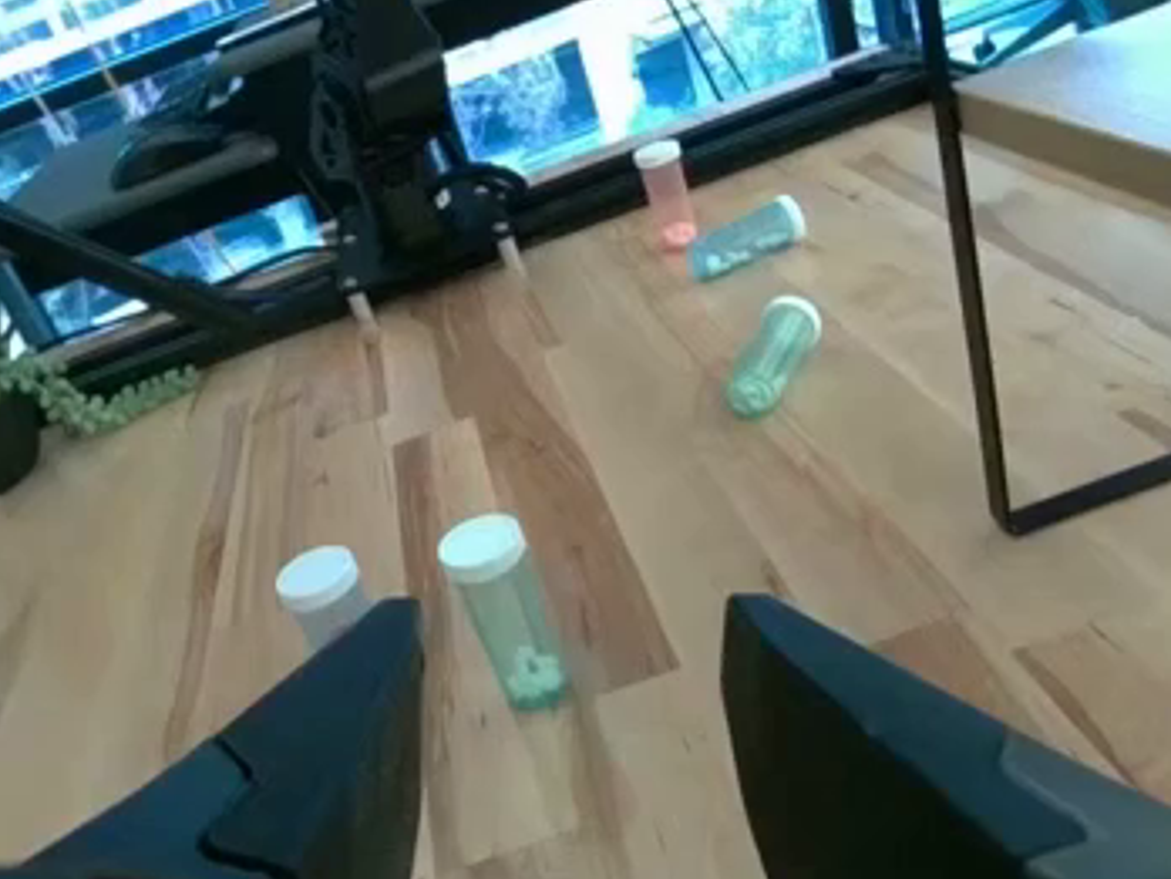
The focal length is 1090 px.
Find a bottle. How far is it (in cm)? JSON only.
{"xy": [768, 230], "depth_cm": 60.5}
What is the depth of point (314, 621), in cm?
34.7
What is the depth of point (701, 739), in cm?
32.0
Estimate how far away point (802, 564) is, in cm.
37.3
